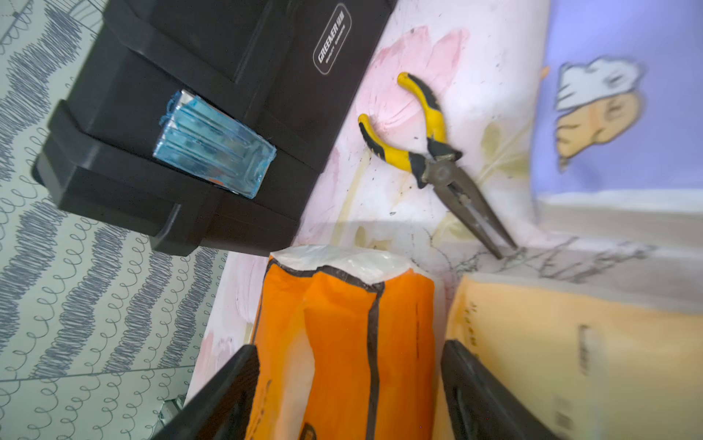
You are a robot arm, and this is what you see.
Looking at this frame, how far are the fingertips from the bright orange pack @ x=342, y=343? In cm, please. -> 0.8
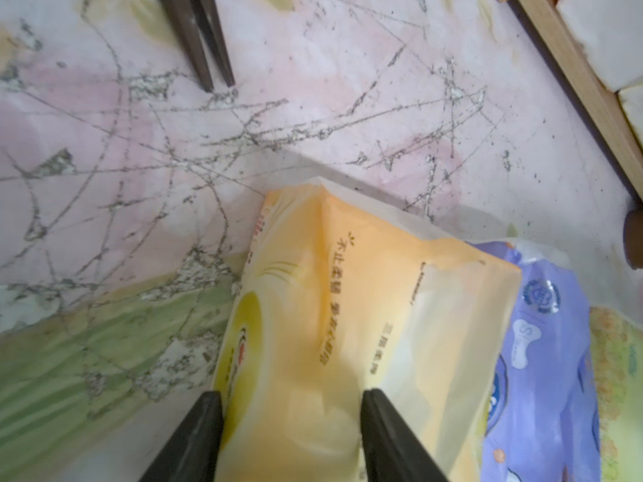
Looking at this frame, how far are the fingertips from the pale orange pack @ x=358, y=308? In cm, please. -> 3.6
